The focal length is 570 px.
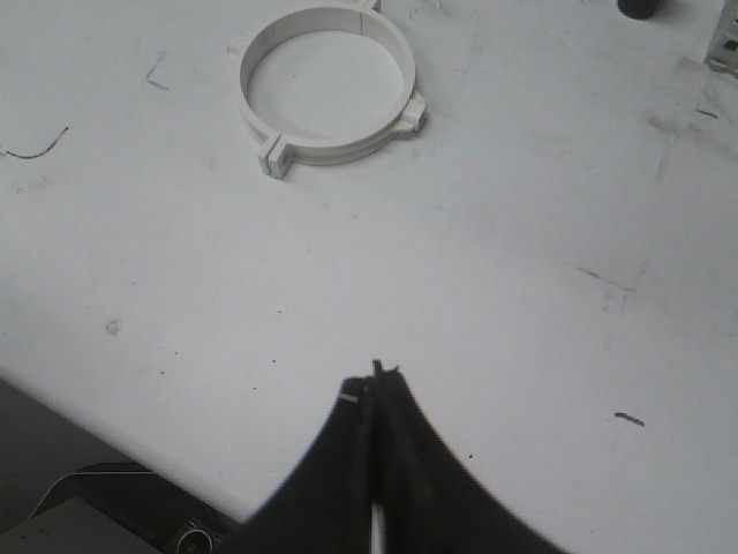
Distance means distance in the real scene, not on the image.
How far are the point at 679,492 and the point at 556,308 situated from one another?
0.110m

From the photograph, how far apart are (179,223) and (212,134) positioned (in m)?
0.068

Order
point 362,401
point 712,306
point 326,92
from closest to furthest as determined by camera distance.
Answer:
point 362,401
point 712,306
point 326,92

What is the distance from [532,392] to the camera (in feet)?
1.025

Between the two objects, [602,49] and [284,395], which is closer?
[284,395]

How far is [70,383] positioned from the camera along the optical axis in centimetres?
31.7

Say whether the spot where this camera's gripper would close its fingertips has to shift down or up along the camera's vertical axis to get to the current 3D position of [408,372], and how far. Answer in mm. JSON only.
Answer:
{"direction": "down", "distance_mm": 29}

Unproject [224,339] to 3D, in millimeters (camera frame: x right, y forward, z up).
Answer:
(-81, 326, -44)

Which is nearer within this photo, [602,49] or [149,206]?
[149,206]

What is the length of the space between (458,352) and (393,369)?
0.125 ft

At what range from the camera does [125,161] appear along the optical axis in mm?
374

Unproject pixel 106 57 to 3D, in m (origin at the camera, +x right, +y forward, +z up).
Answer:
(-0.185, 0.409, 0.147)

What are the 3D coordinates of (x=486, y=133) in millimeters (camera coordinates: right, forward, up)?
(80, 379, 87)

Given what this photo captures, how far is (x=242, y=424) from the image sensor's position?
30.7cm

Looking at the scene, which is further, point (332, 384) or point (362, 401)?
point (332, 384)

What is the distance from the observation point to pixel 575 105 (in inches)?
15.21

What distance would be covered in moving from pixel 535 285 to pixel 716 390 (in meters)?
0.109

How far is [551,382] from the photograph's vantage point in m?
0.314

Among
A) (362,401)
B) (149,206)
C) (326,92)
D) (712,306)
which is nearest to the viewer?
(362,401)

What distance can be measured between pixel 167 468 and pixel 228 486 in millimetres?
34

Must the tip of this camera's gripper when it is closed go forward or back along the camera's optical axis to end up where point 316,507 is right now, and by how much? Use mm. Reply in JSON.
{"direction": "back", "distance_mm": 46}

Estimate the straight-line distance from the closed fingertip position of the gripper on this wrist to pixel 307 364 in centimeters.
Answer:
20.8

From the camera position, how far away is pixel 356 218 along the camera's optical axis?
1.168 ft

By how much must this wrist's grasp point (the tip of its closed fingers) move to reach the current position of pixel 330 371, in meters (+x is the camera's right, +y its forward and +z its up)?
(-0.023, 0.202, -0.028)

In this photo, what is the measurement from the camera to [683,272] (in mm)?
338

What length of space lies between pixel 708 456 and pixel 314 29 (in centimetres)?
36.4

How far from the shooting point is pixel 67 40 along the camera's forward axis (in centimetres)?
41.5
